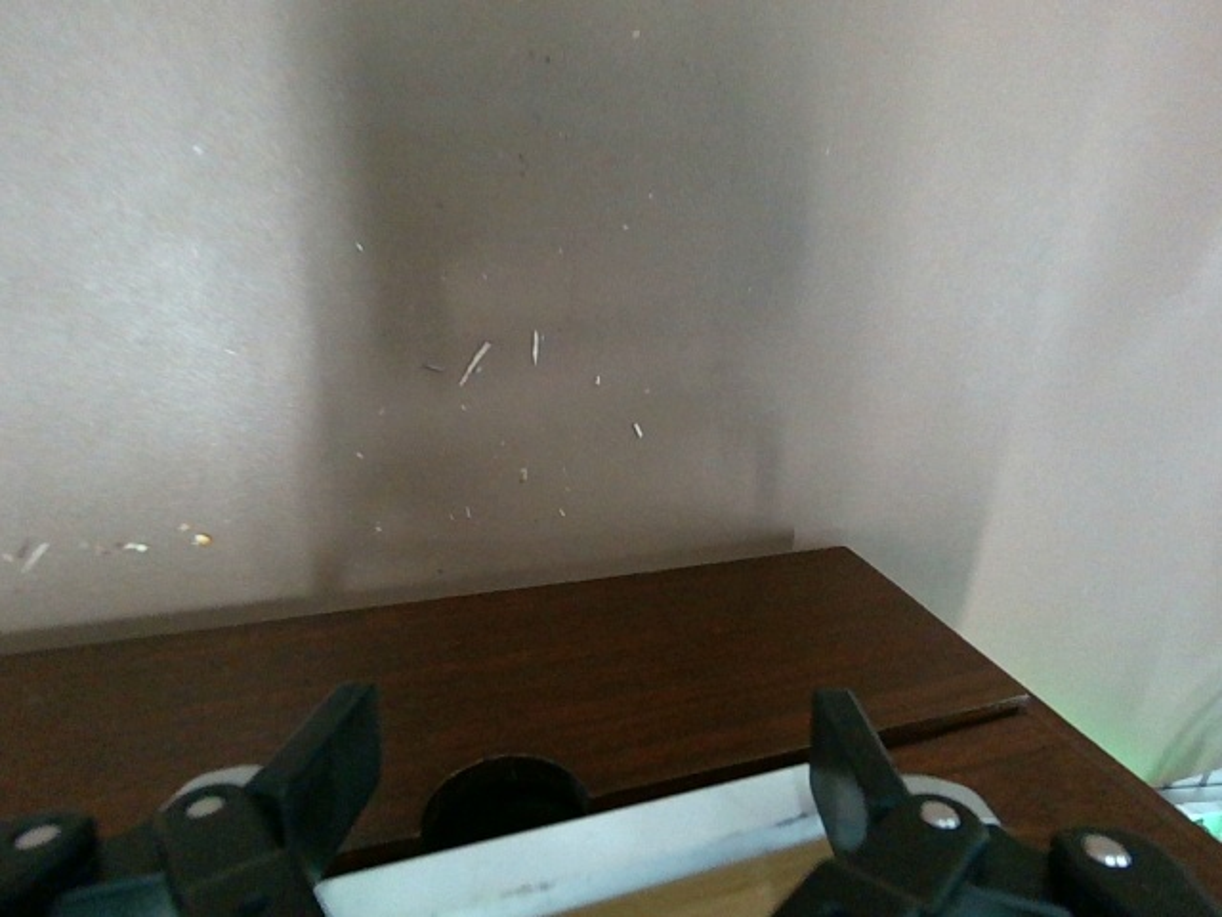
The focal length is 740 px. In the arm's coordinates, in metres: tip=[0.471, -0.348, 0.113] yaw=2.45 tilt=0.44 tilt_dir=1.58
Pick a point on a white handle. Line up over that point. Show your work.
White handle: pixel (631, 843)
Spot straight below the gripper: (491, 514)
Offset right in the picture ≈ 0.007 m
Offset up in the picture ≈ -0.005 m
Picture right, in the arm's axes = (cos(yaw), sin(yaw)) = (cos(2.45), sin(2.45)) = (-0.770, 0.638)
Picture up, in the arm's axes = (-sin(yaw), cos(yaw)) = (-0.638, -0.770)
Move = offset right × picture right + offset up × picture up = 0.007 × (-0.770, 0.638) + (-0.005) × (-0.638, -0.770) = (-0.002, 0.008) m
Target = tip + move = (0.471, -0.348) + (-0.002, 0.008) = (0.469, -0.340) m
Length of the move = √((-0.002)² + 0.008²) = 0.008 m
Lined up already (within 0.02 m)? 0.008 < 0.02, so yes
